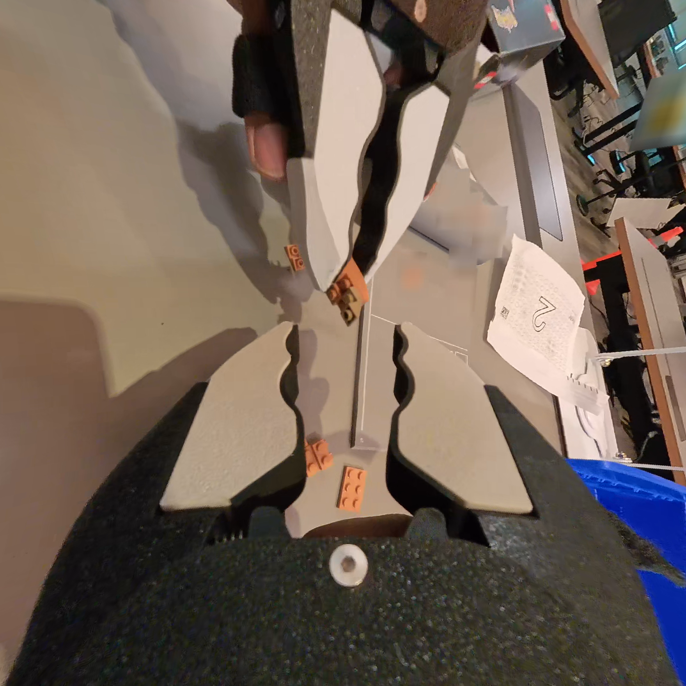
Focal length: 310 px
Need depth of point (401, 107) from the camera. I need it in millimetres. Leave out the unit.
126
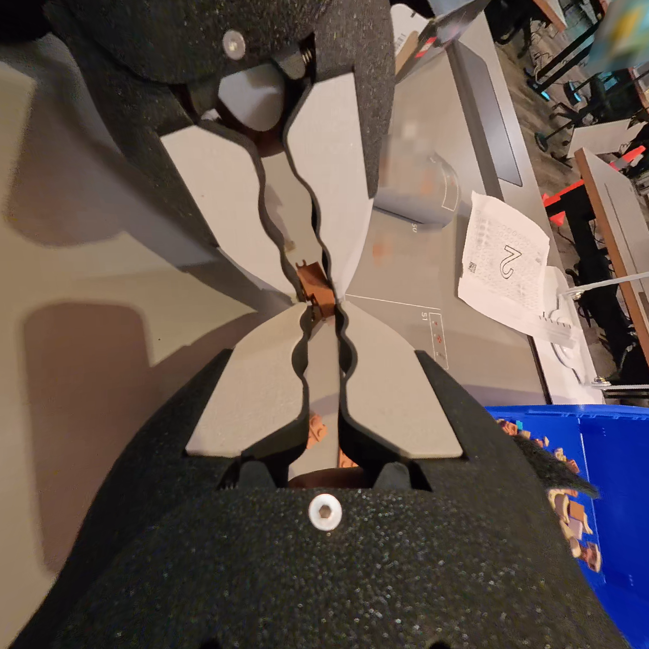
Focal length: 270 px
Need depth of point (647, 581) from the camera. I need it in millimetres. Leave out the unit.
293
